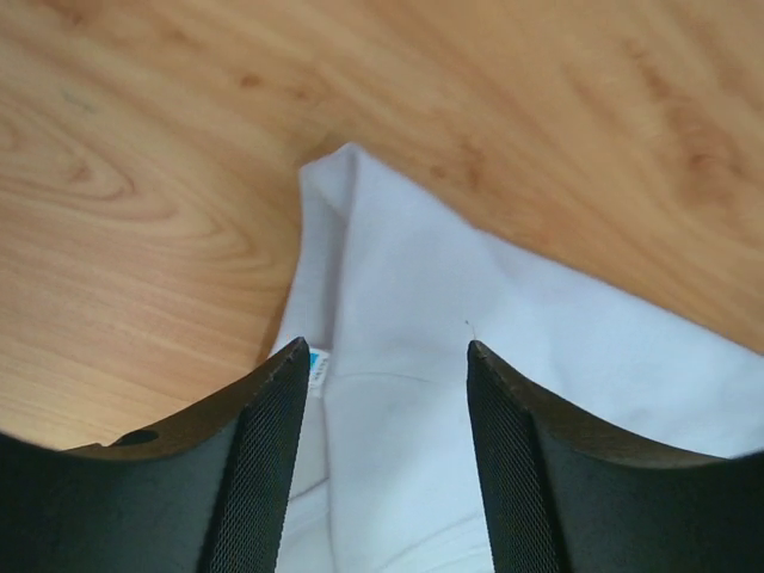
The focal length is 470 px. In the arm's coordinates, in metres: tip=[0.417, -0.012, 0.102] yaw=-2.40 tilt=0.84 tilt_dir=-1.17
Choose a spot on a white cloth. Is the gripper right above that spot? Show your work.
White cloth: pixel (399, 281)
Spot straight below the gripper: (328, 318)
Gap right in the picture ≈ 0.036 m
Gap up in the picture ≈ 0.017 m
Picture right, in the arm's axes = (cos(yaw), sin(yaw)) = (cos(-2.40), sin(-2.40)) = (-0.737, -0.675)
Picture up, in the arm's axes = (-sin(yaw), cos(yaw)) = (0.675, -0.737)
Move = gap right × picture right + gap up × picture up = 0.036 × (-0.737, -0.675) + 0.017 × (0.675, -0.737) = (-0.015, -0.037) m
Target = tip + move = (0.417, -0.012) + (-0.015, -0.037) = (0.402, -0.049) m
Length of the move = √((-0.015)² + (-0.037)²) = 0.040 m
Lined up (within 0.02 m)? 0.040 ≥ 0.02, so no
